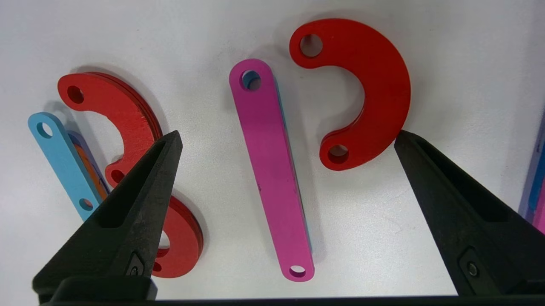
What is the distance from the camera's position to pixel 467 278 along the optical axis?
7.8 cm

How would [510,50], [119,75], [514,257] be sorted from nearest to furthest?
[514,257] < [510,50] < [119,75]

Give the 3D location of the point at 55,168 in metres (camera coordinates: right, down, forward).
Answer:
(-0.128, 0.011, 0.163)

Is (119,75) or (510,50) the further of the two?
(119,75)

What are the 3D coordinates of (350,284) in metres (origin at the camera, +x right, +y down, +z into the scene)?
(0.051, 0.084, 0.172)

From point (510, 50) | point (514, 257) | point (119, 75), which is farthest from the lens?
point (119, 75)

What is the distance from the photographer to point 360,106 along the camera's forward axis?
126 millimetres

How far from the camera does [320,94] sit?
12.8 centimetres

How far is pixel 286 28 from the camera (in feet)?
0.39

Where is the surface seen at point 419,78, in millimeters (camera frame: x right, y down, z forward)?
(64, -31, 117)

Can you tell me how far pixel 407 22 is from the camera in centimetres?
11.0

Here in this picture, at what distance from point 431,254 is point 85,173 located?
20.6cm

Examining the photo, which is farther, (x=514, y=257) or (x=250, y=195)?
(x=250, y=195)

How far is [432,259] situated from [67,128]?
8.92 inches

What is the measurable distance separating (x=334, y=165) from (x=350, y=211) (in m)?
0.03

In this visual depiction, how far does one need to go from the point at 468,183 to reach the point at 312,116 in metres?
0.07

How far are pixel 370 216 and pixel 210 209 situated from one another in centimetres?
9.3

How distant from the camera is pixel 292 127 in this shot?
137 millimetres

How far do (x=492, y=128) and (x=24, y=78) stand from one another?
0.24 m

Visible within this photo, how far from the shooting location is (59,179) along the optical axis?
0.17m

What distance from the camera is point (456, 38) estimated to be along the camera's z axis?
0.357ft

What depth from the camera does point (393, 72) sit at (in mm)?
113

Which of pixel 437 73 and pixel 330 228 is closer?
pixel 437 73
